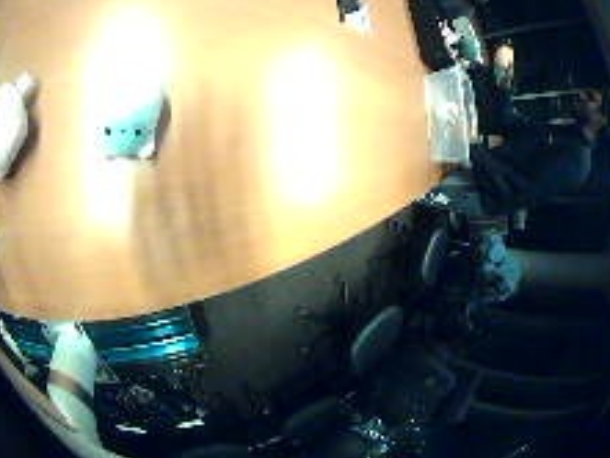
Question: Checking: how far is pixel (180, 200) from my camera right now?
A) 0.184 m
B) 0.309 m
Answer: B

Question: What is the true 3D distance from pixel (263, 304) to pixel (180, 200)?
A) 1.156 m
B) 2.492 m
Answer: A

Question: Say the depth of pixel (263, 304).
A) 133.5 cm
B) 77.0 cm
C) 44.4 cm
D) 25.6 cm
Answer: A

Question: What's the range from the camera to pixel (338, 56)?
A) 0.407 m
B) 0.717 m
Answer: A

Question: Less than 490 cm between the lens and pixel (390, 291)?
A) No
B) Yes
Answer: B

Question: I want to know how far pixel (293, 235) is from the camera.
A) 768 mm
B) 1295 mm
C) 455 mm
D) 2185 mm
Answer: C

